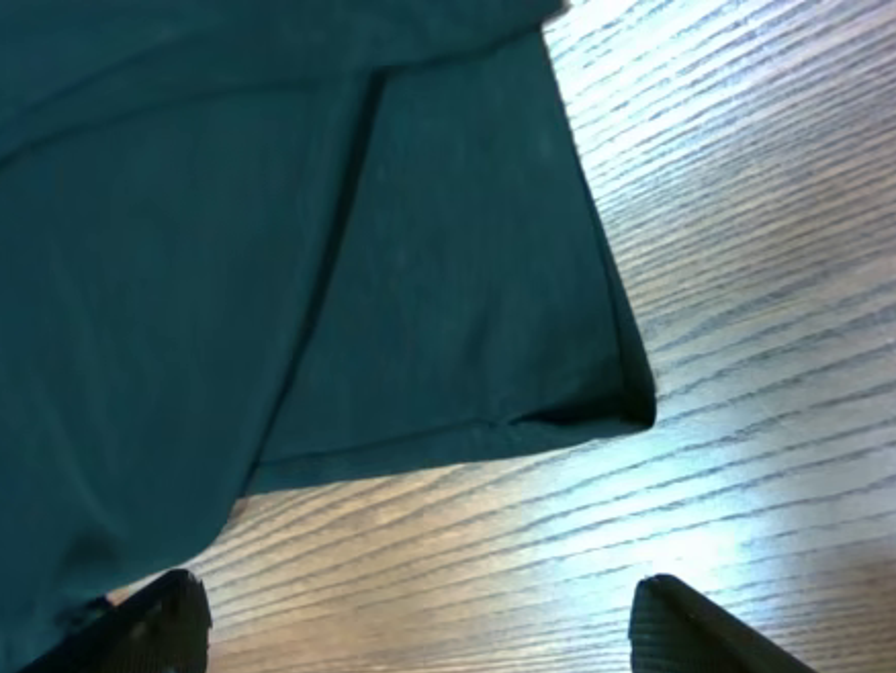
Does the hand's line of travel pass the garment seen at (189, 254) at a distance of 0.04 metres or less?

No.

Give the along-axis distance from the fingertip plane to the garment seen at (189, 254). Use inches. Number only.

7.4

